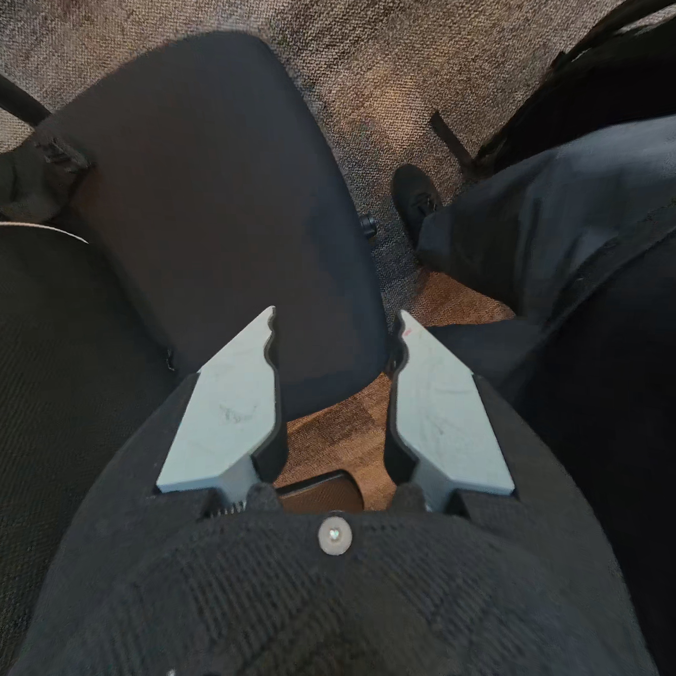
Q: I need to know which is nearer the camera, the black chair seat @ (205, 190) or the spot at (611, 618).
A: The spot at (611, 618)
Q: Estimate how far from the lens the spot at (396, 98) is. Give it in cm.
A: 72.6 centimetres
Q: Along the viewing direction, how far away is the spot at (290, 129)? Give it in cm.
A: 36.5 centimetres
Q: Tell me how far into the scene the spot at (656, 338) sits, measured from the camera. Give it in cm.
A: 17.1 centimetres
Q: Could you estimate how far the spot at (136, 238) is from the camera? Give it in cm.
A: 39.1 centimetres
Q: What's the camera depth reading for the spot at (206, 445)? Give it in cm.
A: 6.9 centimetres
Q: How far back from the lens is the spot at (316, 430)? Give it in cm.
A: 107.9 centimetres
